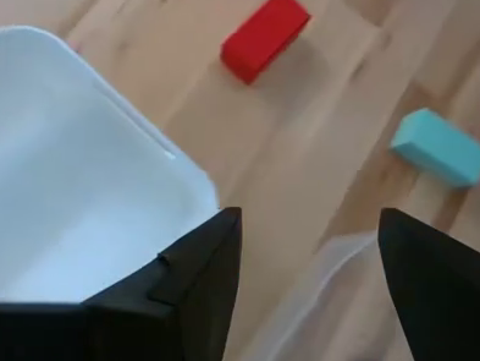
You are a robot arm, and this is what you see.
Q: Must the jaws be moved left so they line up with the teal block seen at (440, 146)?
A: No
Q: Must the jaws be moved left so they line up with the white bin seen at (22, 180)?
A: Yes
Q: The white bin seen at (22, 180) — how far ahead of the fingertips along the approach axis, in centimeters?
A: I'd say 13.2 centimeters.
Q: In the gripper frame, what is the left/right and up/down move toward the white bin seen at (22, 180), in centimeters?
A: Aligning the claw with the white bin seen at (22, 180) in gripper coordinates takes 17.5 centimeters left and 4.2 centimeters down.
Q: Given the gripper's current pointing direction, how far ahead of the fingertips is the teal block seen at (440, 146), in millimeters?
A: The teal block seen at (440, 146) is 176 millimeters ahead.
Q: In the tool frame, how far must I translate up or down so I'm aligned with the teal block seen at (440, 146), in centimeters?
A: For the arm to point straight at the teal block seen at (440, 146), its up/down shift in the end effector's frame is 3.3 centimeters down.
